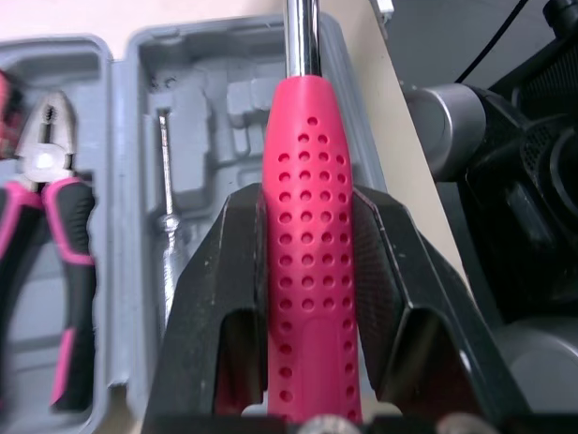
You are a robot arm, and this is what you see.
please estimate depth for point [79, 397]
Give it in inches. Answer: 5.7 inches
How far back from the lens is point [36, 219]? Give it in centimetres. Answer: 18.1 centimetres
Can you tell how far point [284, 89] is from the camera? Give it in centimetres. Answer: 9.3 centimetres
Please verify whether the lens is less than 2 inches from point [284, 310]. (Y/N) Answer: N
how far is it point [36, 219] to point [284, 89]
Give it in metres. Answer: 0.156 metres
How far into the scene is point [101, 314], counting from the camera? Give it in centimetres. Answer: 15.3 centimetres
